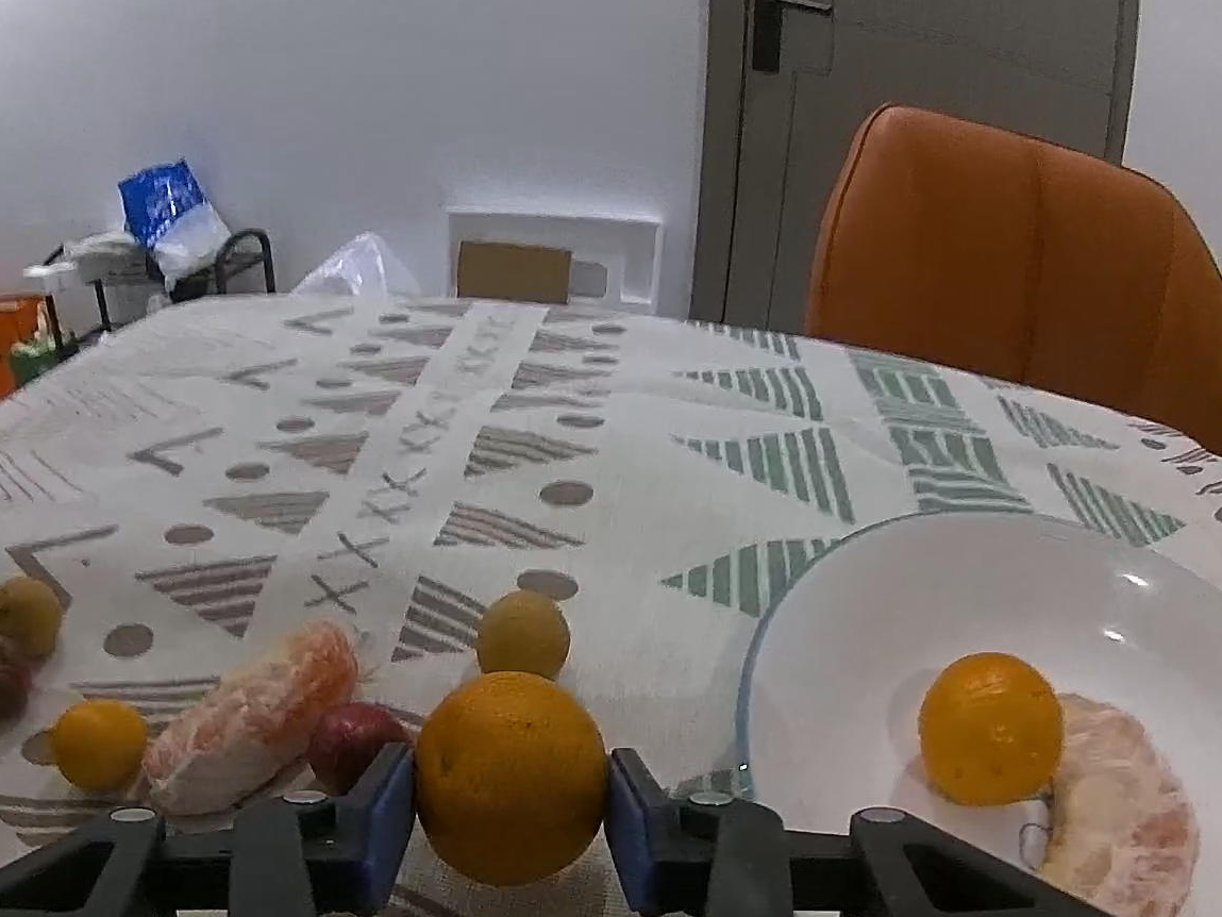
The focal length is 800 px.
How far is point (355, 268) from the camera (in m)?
1.551
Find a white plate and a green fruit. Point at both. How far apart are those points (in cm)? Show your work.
White plate: at (1115, 621), depth ≈ 19.6 cm
Green fruit: at (523, 631), depth ≈ 20.9 cm
Difference in the image plane ≈ 18.6 cm
Depth difference = 20.9 - 19.6 = 1.3 cm
Straight-line distance = sqrt(difference in the image plane^2 + depth difference^2) = sqrt(18.6^2 + 1.3^2) = 18.6 cm
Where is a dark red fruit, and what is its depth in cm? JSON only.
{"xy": [352, 732], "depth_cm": 17.9}
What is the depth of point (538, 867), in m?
0.126
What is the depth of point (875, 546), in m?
0.205
